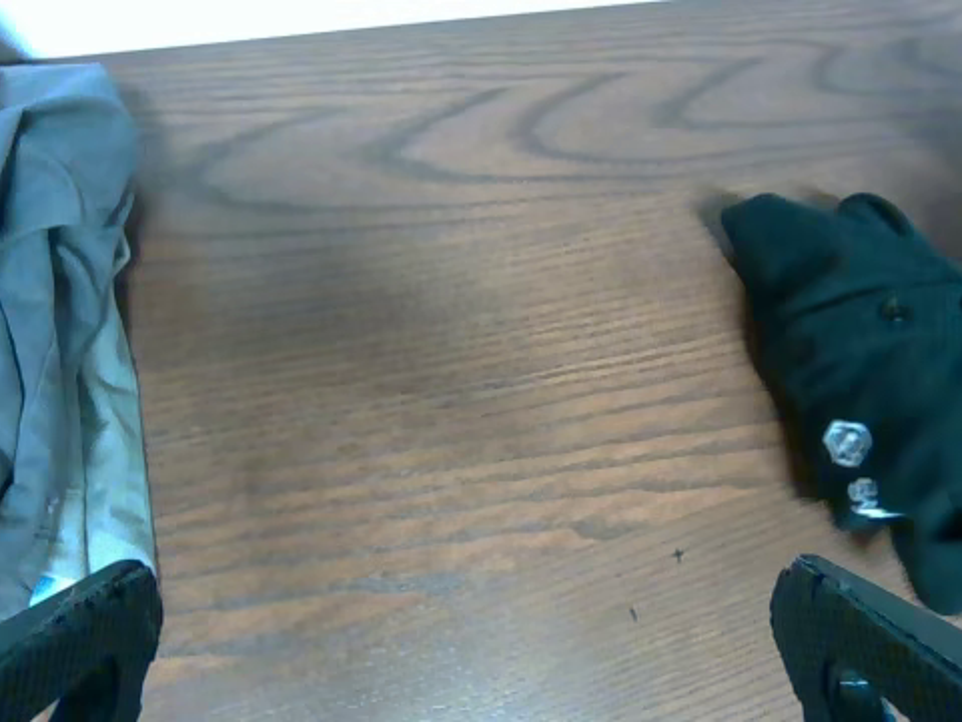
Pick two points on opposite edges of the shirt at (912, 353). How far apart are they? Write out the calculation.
Physical size ~ 18.8 cm
Edge pixels: (912, 225), (912, 586)
Size in the image = 586 - 225 = 361 px
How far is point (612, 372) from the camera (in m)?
0.362
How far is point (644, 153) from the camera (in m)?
0.426
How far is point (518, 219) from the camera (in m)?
0.391
